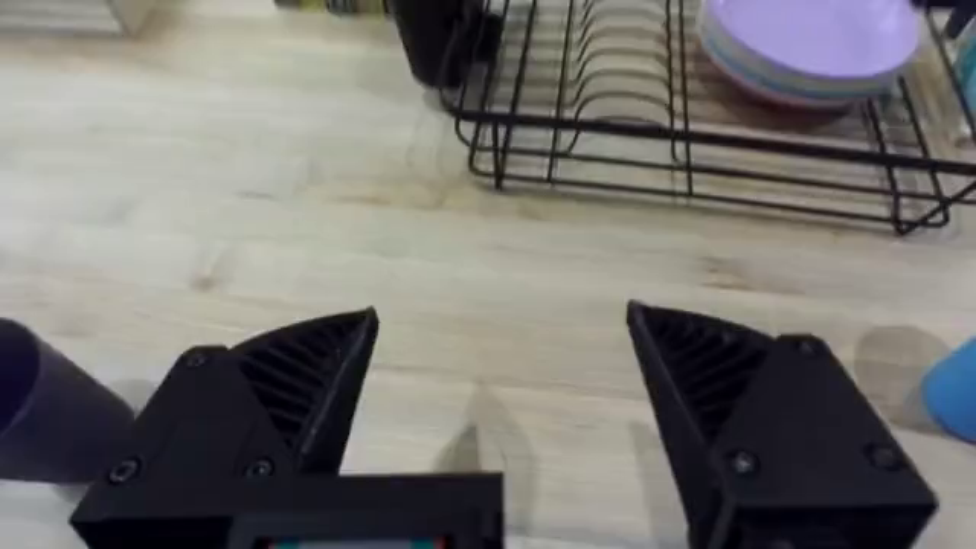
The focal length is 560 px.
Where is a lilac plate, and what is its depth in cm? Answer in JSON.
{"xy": [828, 38], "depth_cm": 48.0}
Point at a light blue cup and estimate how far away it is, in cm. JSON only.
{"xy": [950, 380], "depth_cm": 34.3}
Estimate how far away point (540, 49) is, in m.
0.549
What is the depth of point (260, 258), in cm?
42.4
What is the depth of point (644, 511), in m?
0.334
